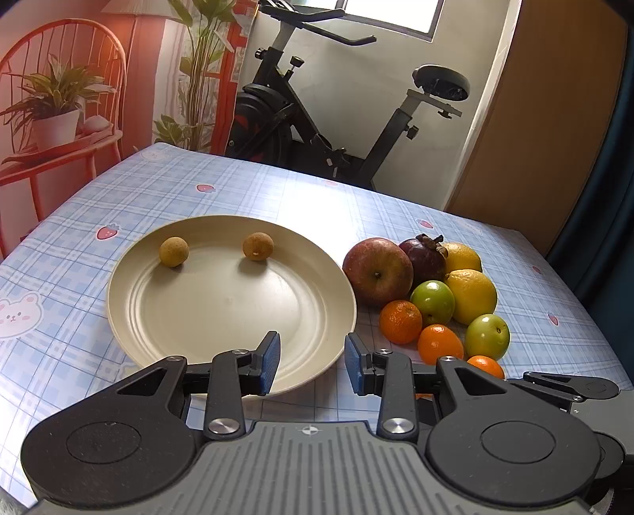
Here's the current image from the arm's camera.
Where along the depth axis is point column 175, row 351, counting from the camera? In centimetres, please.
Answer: 18.4cm.
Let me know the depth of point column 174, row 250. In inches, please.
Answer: 9.2in.
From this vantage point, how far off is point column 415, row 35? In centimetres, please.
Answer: 95.5cm.
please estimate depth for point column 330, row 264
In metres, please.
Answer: 0.268m.
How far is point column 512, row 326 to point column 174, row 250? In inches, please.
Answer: 15.3in.
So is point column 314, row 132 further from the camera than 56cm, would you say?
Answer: Yes.
